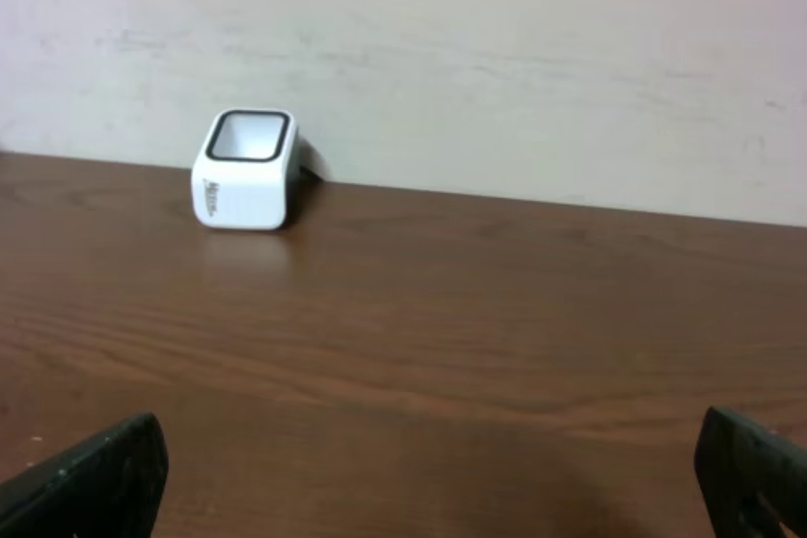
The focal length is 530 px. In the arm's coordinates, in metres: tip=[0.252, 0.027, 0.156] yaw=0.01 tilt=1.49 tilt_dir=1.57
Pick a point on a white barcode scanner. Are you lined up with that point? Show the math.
White barcode scanner: pixel (247, 162)
Spot straight below the gripper: below the image
Gap right in the image ~ -0.164 m
Gap up in the image ~ 0.406 m
Image right, in the arm's axes = (cos(yaw), sin(yaw)) = (cos(0.01), sin(0.01)) = (1.000, 0.010)
Image up, in the arm's axes = (-sin(yaw), cos(yaw)) = (-0.010, 1.000)
Move = gap right * image right + gap up * image up = -0.164 * (1.000, 0.010) + 0.406 * (-0.010, 1.000) = (-0.168, 0.404) m
Target = tip + move = (0.252, 0.027) + (-0.168, 0.404) = (0.084, 0.431) m
Length of the move = sqrt((-0.168)**2 + 0.404**2) = 0.438 m
Lined up (within 0.02 m)? 0.438 >= 0.02, so no
